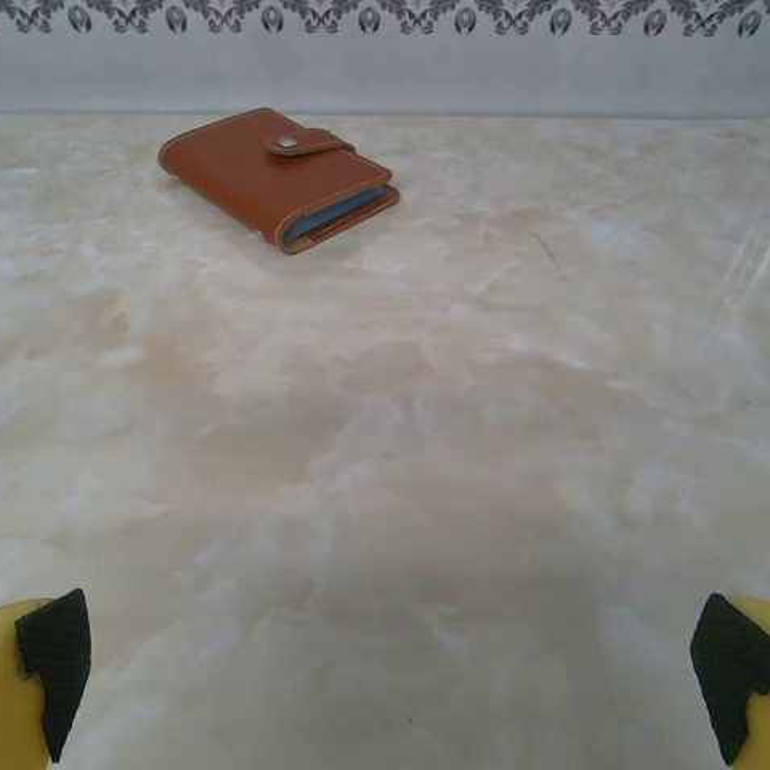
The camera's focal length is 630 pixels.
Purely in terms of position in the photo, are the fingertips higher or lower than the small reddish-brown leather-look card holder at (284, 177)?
lower

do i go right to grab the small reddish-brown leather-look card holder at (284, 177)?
no

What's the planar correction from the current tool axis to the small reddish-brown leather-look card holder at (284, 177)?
4.9 centimeters to the left; 3.3 centimeters up

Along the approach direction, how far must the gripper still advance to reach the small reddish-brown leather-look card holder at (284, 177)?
25.1 centimeters

